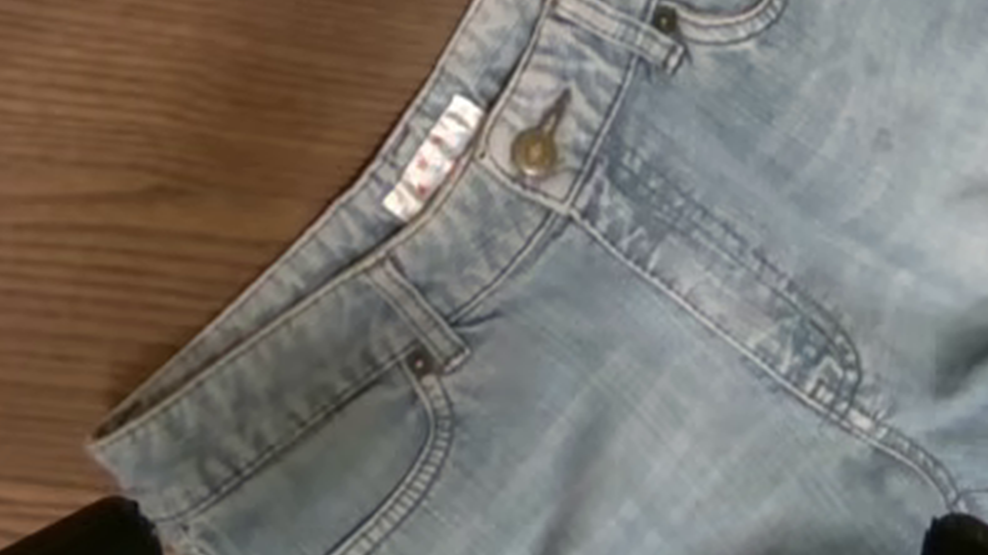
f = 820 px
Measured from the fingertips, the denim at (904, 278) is 28 centimeters away.
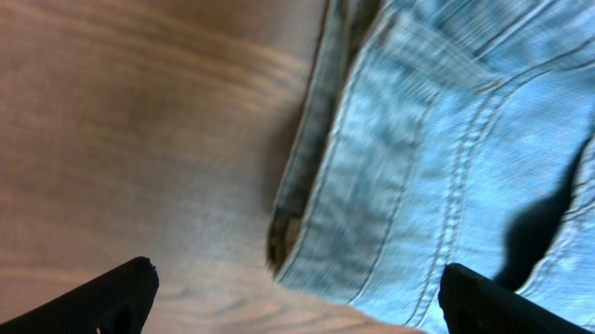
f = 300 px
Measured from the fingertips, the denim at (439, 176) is 8 centimeters away.
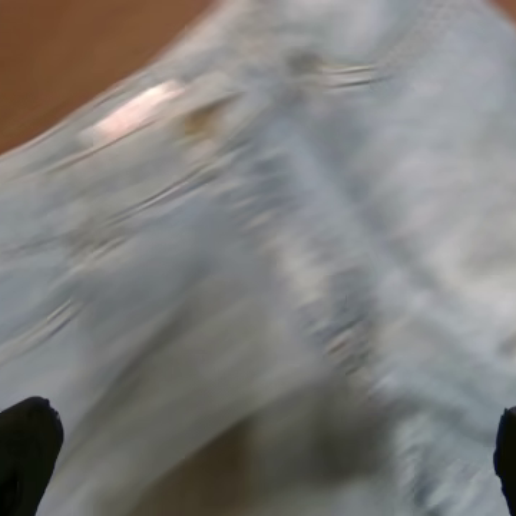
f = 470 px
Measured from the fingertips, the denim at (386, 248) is 19 centimeters away.
